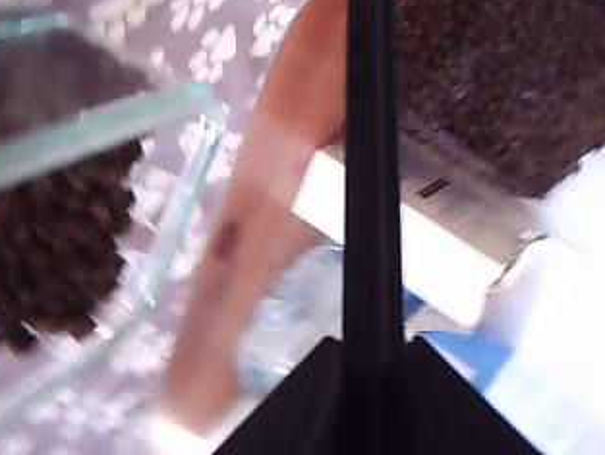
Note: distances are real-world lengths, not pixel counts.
The straight-line distance between the point at x=157, y=213 and the point at x=391, y=82 is 31.2 centimeters.
Measured in 3D, the distance from the point at x=194, y=241 to the point at x=93, y=194 is 20.8 centimeters.
As the crow flies, the point at x=285, y=161 to the point at x=428, y=62 is 10.9 centimeters.
The point at x=428, y=62 appears at a camera distance of 54.1 centimeters.
The point at x=157, y=213 is farther from the camera than the point at x=29, y=151 by 22.8 centimeters.
